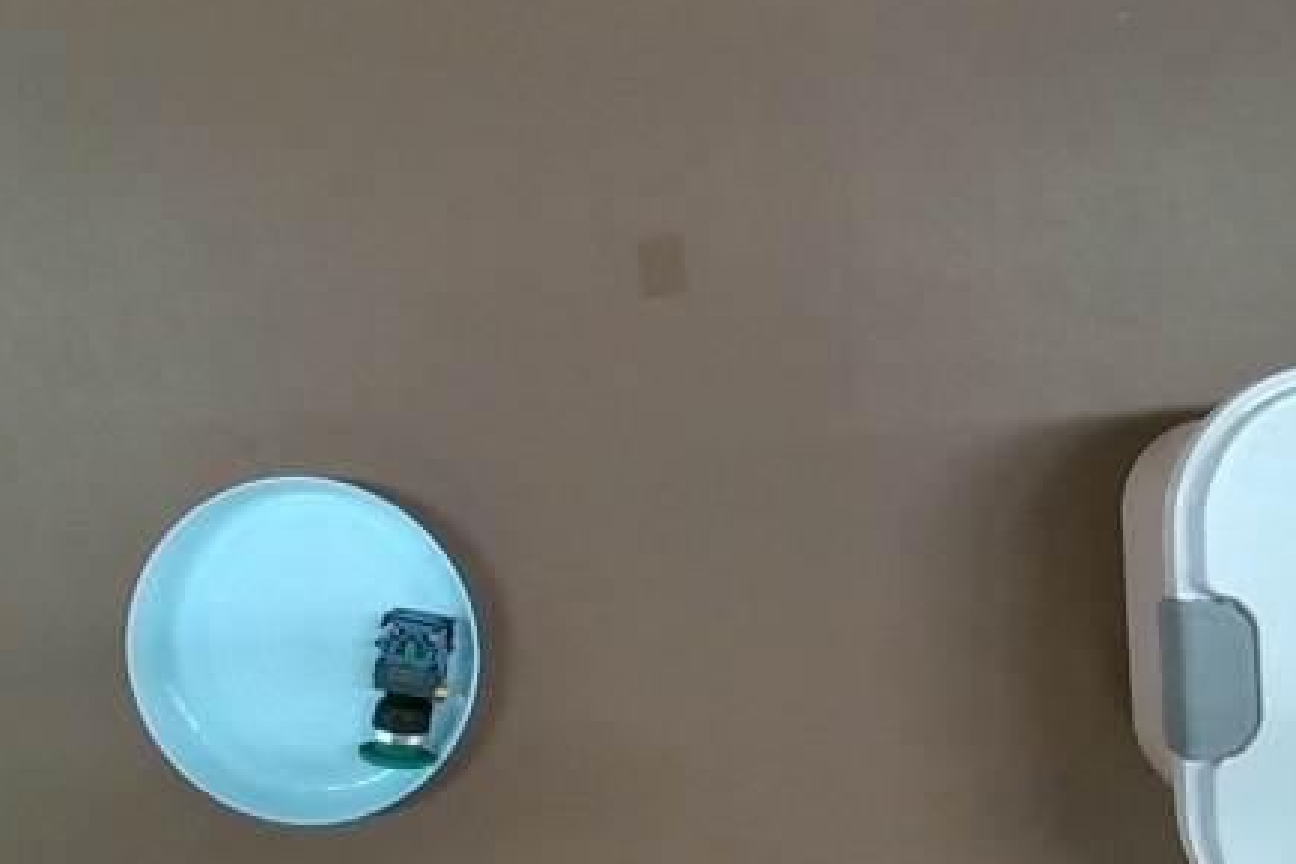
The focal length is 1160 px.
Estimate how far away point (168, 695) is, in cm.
61.4
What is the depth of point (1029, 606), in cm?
60.8
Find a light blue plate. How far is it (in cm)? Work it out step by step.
Location: (263, 594)
Endpoints: (302, 478), (302, 823)
Size in the image = 823 - 478 = 345 px
Physical size ≈ 18.3 cm
Depth = focal length * physical size / size in the image = 1160 * 18.3 / 345 = 61.5 cm
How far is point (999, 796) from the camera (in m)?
0.618
